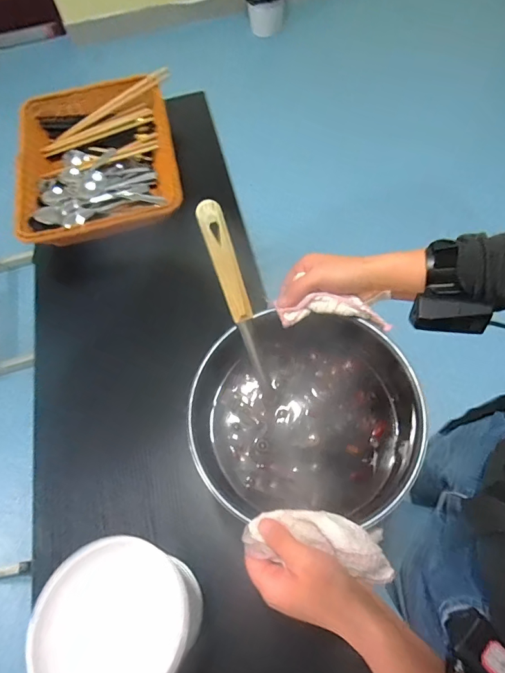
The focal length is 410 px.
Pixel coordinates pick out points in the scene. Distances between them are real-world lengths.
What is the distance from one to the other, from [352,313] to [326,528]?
0.682ft

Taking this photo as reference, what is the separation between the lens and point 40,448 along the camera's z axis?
2.043 ft

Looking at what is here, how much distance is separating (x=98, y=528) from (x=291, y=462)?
0.984 feet

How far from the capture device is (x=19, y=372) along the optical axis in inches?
60.99

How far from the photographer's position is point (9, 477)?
4.614 feet

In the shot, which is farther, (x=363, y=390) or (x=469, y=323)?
(x=363, y=390)

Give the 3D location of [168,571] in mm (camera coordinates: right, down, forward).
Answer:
(-71, 198, 348)

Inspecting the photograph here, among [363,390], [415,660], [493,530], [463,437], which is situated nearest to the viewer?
[415,660]

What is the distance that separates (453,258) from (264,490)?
305 mm

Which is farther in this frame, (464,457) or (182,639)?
(464,457)

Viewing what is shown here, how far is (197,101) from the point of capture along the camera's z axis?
925mm

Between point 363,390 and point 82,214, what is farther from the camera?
point 82,214

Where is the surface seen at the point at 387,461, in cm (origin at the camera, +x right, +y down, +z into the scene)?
(14.7, 13.6, 45.1)

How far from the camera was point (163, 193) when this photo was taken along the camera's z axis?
0.782 meters

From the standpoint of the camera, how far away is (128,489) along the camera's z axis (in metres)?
0.592

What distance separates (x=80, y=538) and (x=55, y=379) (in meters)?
0.245

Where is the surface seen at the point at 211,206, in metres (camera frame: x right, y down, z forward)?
(-0.041, -0.128, 0.399)

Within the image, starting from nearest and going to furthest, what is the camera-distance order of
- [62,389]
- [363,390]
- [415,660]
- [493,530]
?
1. [415,660]
2. [493,530]
3. [363,390]
4. [62,389]

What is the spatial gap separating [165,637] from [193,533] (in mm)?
240

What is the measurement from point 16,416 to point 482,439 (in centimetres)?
154.7

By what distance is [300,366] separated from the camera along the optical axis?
49.4cm

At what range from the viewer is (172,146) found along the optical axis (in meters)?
0.788

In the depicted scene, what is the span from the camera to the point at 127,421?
2.075 ft
